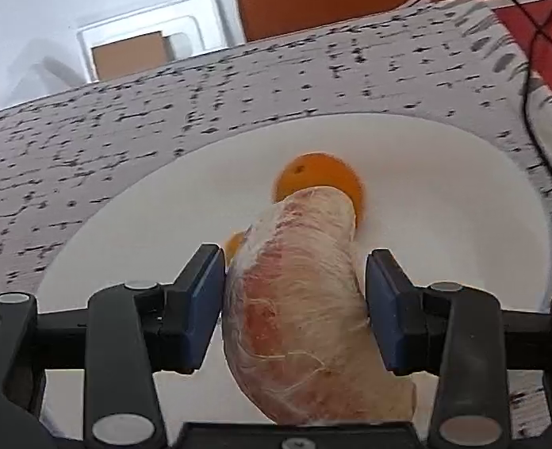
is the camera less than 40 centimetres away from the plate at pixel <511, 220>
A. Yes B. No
A
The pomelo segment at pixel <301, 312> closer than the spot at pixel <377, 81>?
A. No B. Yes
B
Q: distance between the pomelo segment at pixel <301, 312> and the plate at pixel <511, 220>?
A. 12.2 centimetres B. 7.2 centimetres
A
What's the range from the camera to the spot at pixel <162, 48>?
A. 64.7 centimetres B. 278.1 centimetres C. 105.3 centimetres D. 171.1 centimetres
D
